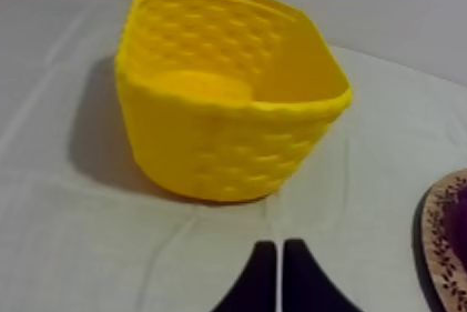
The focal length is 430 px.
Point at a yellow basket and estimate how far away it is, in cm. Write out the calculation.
Position in the image: (215, 128)
Endpoints: (116, 72), (334, 119)
Size in the image = sqrt((334 - 116)^2 + (119 - 72)^2) = 223 px
True size: about 17.0 cm
Depth = focal length * true size / size in the image = 430 * 17.0 / 223 = 32.8 cm
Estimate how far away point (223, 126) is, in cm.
30.3
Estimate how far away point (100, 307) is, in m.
0.28
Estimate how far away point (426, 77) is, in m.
0.72
